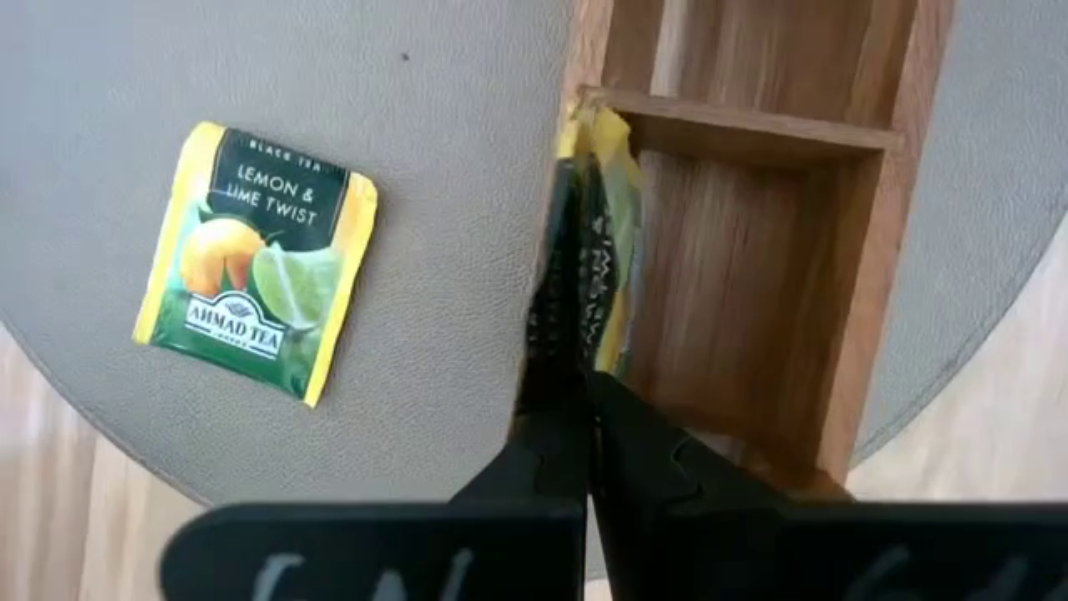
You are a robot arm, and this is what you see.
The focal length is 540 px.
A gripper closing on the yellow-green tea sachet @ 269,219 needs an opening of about 66mm.
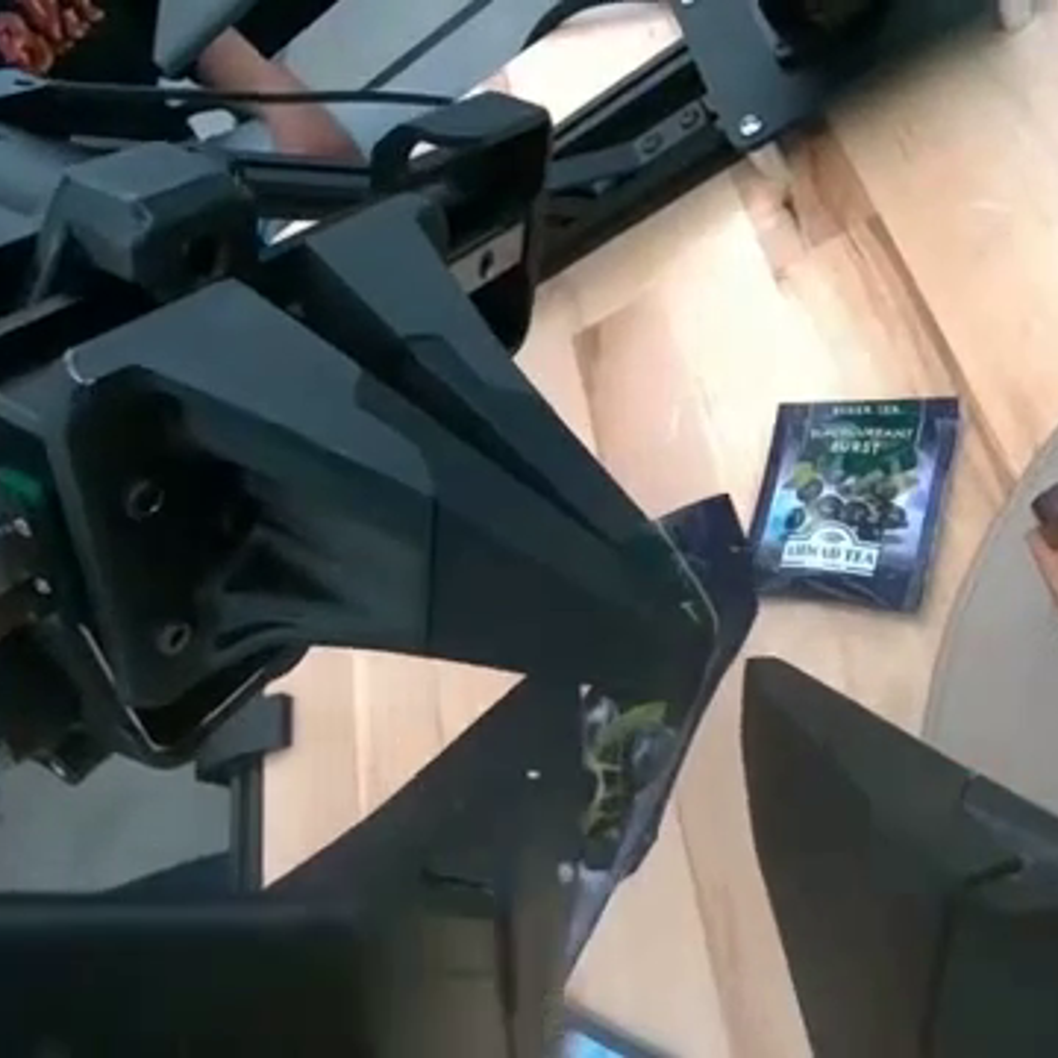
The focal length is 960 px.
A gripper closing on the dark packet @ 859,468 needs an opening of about 62mm.
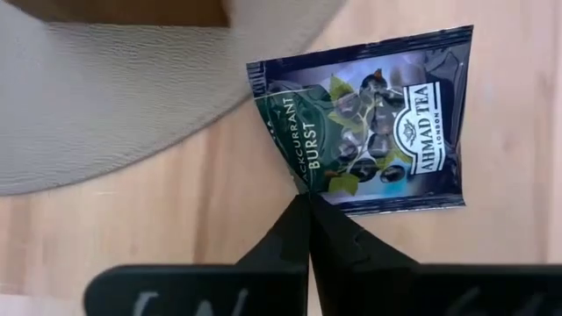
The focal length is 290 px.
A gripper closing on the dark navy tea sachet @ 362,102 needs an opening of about 63mm.
